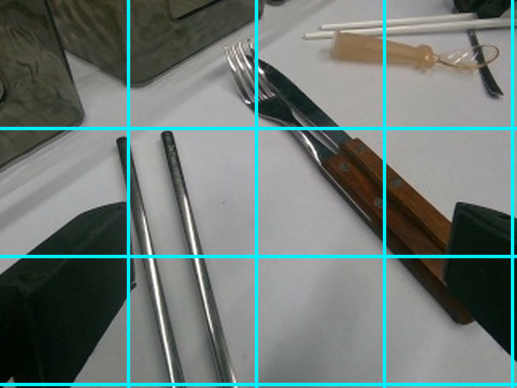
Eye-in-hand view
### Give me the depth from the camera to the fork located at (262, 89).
231 millimetres

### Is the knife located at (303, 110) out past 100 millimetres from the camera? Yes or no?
Yes

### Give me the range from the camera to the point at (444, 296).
146 millimetres

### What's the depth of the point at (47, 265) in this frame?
64 millimetres

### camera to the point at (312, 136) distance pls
203 millimetres

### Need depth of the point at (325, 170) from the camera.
188 millimetres

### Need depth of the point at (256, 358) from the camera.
130 millimetres

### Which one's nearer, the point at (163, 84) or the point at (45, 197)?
The point at (45, 197)

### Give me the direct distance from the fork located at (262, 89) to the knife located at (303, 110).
33 millimetres

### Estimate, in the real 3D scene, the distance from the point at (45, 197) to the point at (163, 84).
105 millimetres

